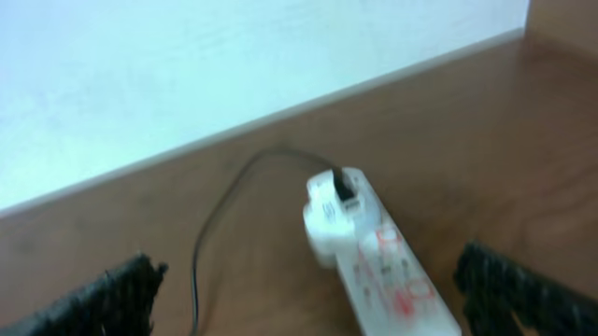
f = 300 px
Q1. Left of the end effector or right of it, where's the narrow white plastic power strip @ (x=358, y=243)?
A1. right

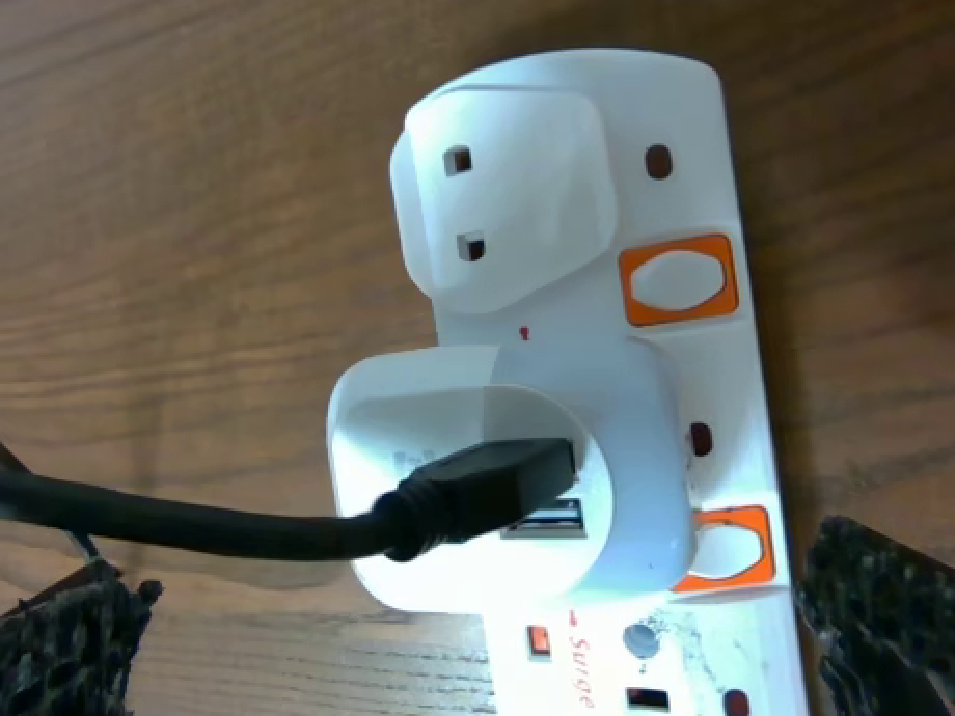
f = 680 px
Q2. Left of the end effector or right of it, where's the narrow white plastic power strip @ (x=677, y=658)?
A2. right

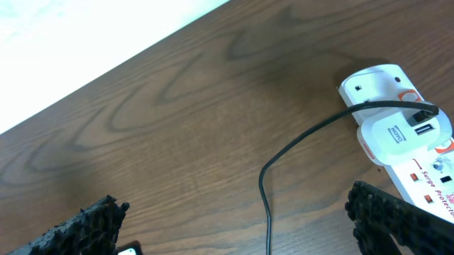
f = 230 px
Q3. Left of the end effector or right of it, where's the narrow white plastic power strip @ (x=421, y=176)?
A3. right

